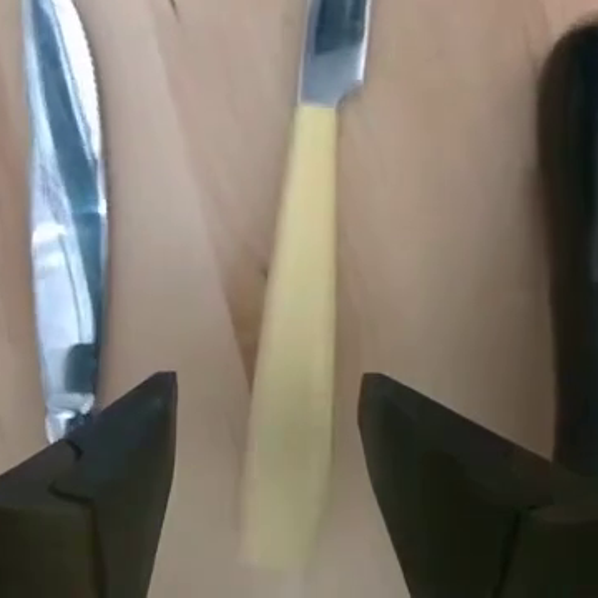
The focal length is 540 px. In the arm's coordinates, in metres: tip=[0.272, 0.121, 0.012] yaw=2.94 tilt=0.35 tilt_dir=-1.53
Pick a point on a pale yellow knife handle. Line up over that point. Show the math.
Pale yellow knife handle: pixel (291, 412)
Where the gripper would land: (277, 376)
Error right in the image ~ 0.004 m
Error up in the image ~ -0.008 m
Image right, in the arm's axes = (cos(yaw), sin(yaw)) = (cos(2.94), sin(2.94)) = (-0.980, 0.200)
Image up, in the arm's axes = (-sin(yaw), cos(yaw)) = (-0.200, -0.980)
Move = error right * image right + error up * image up = 0.004 * (-0.980, 0.200) + (-0.008) * (-0.200, -0.980) = (-0.002, 0.009) m
Target = tip + move = (0.272, 0.121) + (-0.002, 0.009) = (0.270, 0.130) m
Length of the move = sqrt((-0.002)**2 + 0.009**2) = 0.009 m
Lined up before moving (within 0.02 m)? 0.009 < 0.02, so yes
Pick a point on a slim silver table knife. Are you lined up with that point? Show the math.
Slim silver table knife: pixel (58, 65)
Where the gripper would land: (277, 376)
Error right in the image ~ -0.054 m
Error up in the image ~ 0.077 m
Image right, in the arm's axes = (cos(yaw), sin(yaw)) = (cos(2.94), sin(2.94)) = (-0.980, 0.200)
Image up, in the arm's axes = (-sin(yaw), cos(yaw)) = (-0.200, -0.980)
Move = error right * image right + error up * image up = -0.054 * (-0.980, 0.200) + 0.077 * (-0.200, -0.980) = (0.038, -0.086) m
Target = tip + move = (0.272, 0.121) + (0.038, -0.086) = (0.310, 0.035) m
Length of the move = sqrt(0.038**2 + (-0.086)**2) = 0.094 m
Lined up (within 0.02 m)? 0.094 >= 0.02, so no
